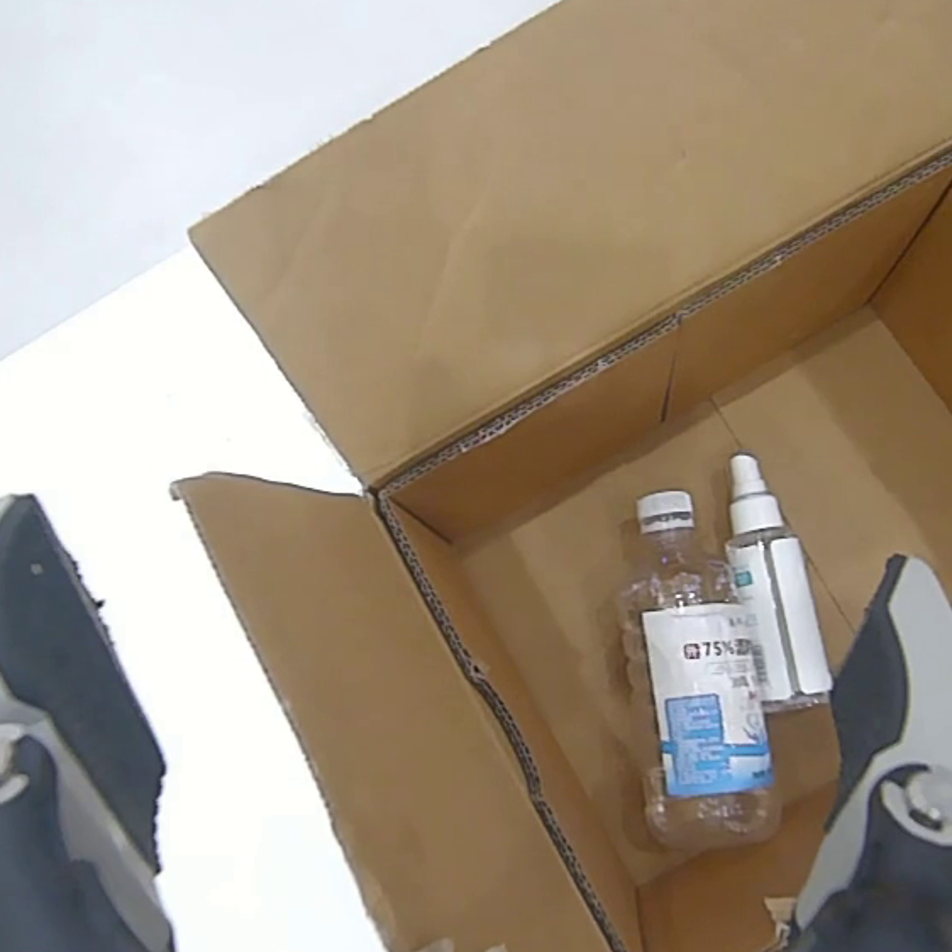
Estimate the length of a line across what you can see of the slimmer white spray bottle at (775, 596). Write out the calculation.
Actual span ≈ 13.9 cm
Edges: (742, 455), (801, 707)
Span in the image = √((801 - 742)² + (707 - 455)²) = 259 px
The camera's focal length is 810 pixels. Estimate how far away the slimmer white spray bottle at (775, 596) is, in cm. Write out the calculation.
Distance from the camera = focal length · actual span / span in the image = 810 · 13.9 / 259 = 43.5 cm
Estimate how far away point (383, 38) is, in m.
1.281
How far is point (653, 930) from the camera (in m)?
0.369
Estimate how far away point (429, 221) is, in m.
0.300
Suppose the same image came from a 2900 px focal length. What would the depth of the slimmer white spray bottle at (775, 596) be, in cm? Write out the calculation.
Distance from the camera = focal length · actual span / span in the image = 2900 · 13.9 / 259 = 155.6 cm
